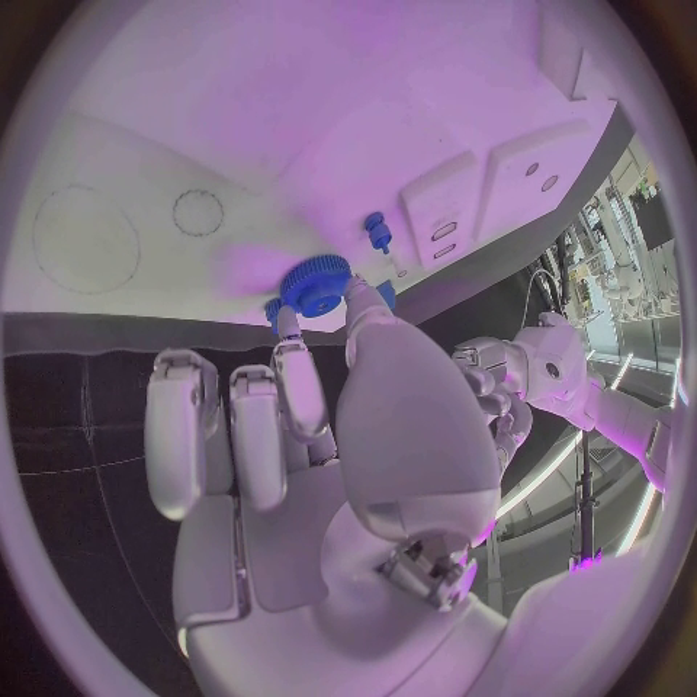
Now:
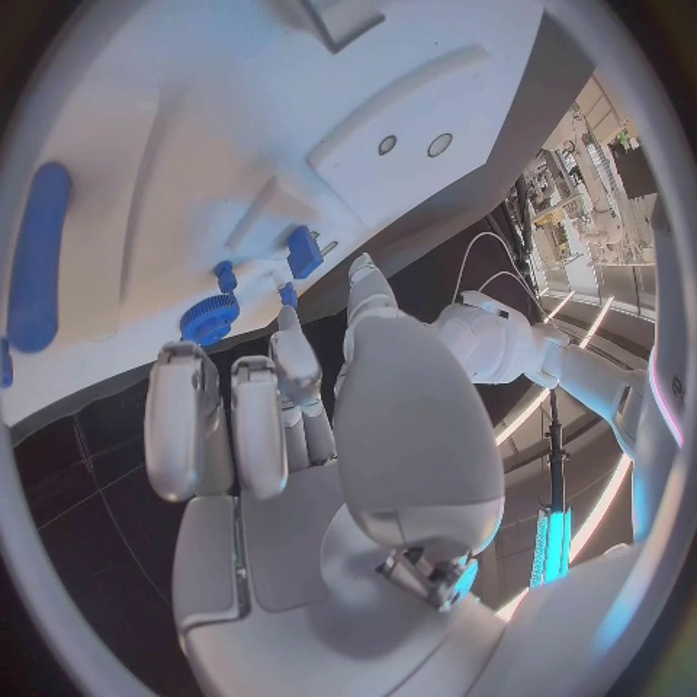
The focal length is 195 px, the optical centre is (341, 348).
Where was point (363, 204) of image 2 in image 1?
[491, 215]
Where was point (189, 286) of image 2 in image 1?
[333, 221]
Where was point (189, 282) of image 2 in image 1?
[339, 214]
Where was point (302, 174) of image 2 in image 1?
[482, 162]
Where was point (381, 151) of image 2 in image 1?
[525, 172]
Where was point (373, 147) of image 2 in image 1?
[525, 166]
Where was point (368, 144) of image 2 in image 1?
[524, 162]
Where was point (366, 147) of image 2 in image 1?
[522, 164]
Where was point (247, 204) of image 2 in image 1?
[443, 159]
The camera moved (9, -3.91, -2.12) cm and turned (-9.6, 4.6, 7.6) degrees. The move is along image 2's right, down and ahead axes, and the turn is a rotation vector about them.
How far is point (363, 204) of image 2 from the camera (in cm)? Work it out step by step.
Same point in image 1: (491, 215)
Lens distortion: too large to triangulate
Depth by eye ≈ 14.0 cm
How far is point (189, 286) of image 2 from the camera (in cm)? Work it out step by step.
Same point in image 1: (333, 221)
Lens distortion: too large to triangulate
Depth by eye ≈ 11.5 cm
